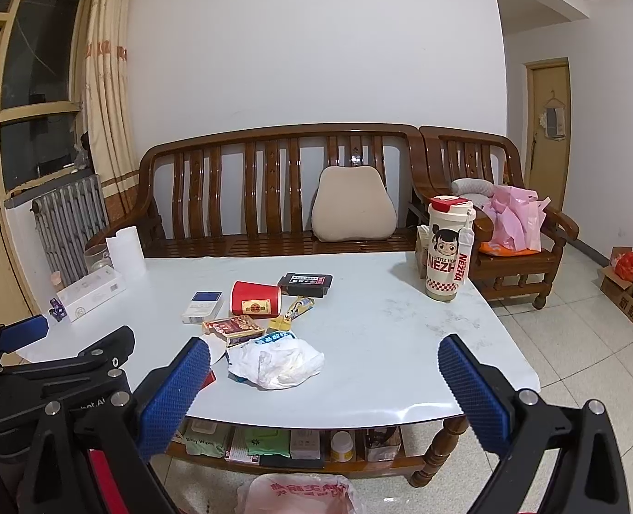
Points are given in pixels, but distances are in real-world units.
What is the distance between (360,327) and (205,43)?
5.767 ft

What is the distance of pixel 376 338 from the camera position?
44.3 cm

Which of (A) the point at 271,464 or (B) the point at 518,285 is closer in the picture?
(A) the point at 271,464

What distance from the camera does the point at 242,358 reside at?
36.0cm

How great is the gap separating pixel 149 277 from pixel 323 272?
18.39 inches

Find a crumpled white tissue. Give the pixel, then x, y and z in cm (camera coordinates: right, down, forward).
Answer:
(275, 362), at (-5.4, 13.9, 35.3)

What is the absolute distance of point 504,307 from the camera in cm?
125.1

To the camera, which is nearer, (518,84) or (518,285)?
(518,285)

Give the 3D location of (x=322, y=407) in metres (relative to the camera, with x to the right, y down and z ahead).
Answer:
(0.006, 0.194, 0.330)

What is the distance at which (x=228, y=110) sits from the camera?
1439 mm

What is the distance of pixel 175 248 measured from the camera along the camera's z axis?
1.46m

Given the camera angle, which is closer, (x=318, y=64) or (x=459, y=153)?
(x=318, y=64)

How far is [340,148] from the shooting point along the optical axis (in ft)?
4.92

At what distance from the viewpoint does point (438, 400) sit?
317 mm

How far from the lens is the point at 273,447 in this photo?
529 mm

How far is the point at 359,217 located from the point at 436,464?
1.11 meters

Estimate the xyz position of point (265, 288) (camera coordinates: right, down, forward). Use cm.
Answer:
(-9.2, 5.5, 50.2)

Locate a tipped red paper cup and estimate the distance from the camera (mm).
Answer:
[255,297], 485 mm

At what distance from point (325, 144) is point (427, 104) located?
66.9 cm
